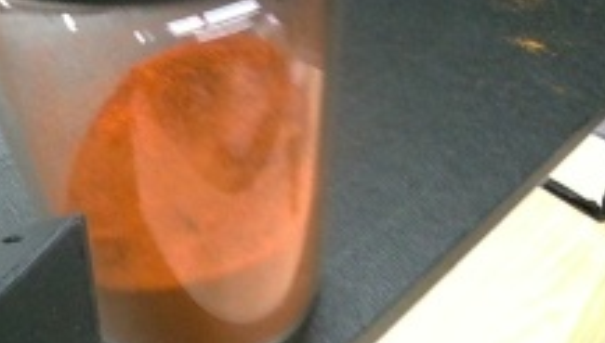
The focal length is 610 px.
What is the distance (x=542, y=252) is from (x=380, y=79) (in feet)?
0.846

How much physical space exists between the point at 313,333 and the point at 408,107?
8.8 centimetres

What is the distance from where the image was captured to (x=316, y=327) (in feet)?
0.465

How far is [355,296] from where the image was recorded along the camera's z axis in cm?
14.7

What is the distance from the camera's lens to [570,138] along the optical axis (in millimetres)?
190

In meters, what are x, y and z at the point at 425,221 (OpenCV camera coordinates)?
(0.033, 0.014, 0.164)

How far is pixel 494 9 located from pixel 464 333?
0.663ft

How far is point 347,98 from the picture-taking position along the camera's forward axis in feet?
0.656

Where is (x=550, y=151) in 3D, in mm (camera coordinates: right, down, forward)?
(77, -6, 184)

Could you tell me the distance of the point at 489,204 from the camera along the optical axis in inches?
6.61

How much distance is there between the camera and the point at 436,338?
1.169 ft

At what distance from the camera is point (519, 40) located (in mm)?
228

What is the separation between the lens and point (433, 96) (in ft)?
0.663

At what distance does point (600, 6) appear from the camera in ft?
0.816

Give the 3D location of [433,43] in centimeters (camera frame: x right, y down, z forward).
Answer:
(4.9, -4.7, 22.4)

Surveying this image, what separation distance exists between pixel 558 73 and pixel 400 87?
6.0cm

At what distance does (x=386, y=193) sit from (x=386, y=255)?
21mm
